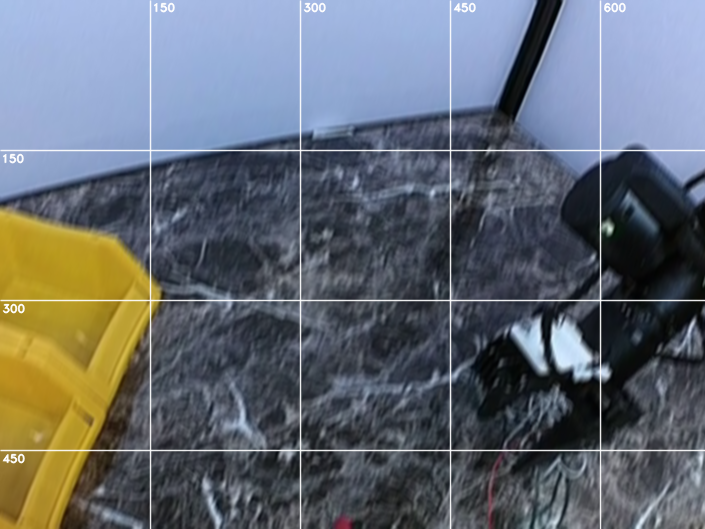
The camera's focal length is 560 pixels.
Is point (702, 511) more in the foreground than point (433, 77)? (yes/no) Yes.
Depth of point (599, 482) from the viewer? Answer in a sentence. That's 43.7cm.
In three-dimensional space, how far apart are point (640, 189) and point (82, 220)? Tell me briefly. Roughly 50.5cm in a straight line.
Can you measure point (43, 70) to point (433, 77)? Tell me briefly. Around 56.6cm, point to point.
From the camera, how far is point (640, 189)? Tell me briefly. Roughly 30.5cm from the viewpoint.
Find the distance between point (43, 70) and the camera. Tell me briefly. Close to 48.3cm.
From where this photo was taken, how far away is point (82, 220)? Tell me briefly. Around 53.0cm.
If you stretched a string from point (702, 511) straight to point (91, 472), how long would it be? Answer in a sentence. It comes to 53.8cm.
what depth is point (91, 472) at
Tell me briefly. Around 35.6cm.
